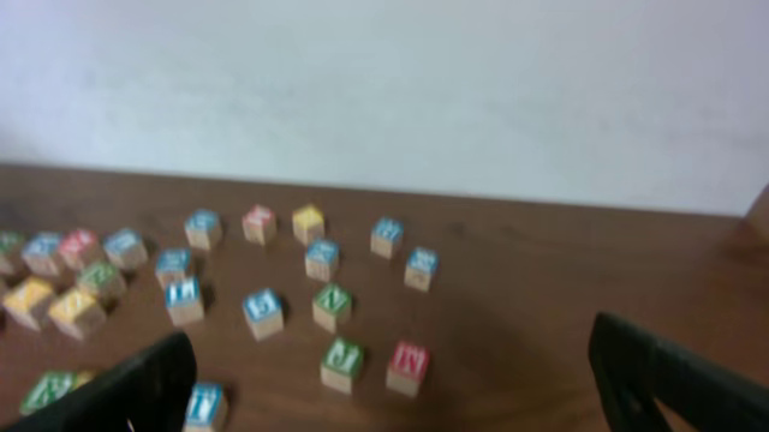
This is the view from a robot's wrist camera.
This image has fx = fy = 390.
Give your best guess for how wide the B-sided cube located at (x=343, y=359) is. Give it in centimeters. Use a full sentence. Edge to edge, the B-sided cube located at (x=343, y=359) spans 3.4 cm.
